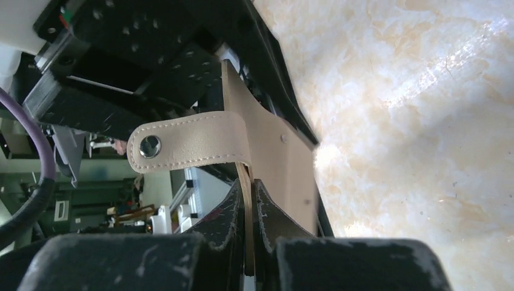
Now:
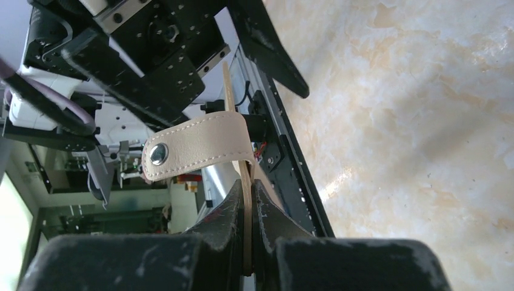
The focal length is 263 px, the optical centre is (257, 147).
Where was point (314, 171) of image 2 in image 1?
[314, 163]
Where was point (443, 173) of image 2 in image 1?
[473, 184]
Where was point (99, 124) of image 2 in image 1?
hidden
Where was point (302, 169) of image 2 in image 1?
hidden
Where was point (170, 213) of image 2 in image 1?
[142, 184]
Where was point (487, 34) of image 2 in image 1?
out of view
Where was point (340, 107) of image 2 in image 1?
[352, 96]
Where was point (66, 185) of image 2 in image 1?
[28, 151]
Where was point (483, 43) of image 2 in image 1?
out of view
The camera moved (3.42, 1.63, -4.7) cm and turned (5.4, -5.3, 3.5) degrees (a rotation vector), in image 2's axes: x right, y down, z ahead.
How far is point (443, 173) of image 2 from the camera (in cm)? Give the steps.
Match in image 1: (473, 184)
Lens distortion: small
With the camera's turn undone = (473, 184) rotated by (-5.4, 5.3, -3.5) degrees = (524, 199)
Parallax in x = 524 − 443 = 81 px
Pixels from centre = 524 − 257 = 267 px
Depth = (focal length × move right − pixels from centre × move ahead) ÷ parallax = (263 × 3.42 − 267 × (-4.7)) ÷ 81 = (899.46 − (-1254.9)) ÷ 81 = 2154.36 ÷ 81 = 26.6 cm
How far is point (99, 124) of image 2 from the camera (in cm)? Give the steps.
Match in image 1: hidden, so can't triangulate
Estimated depth ≈ 45.0 cm
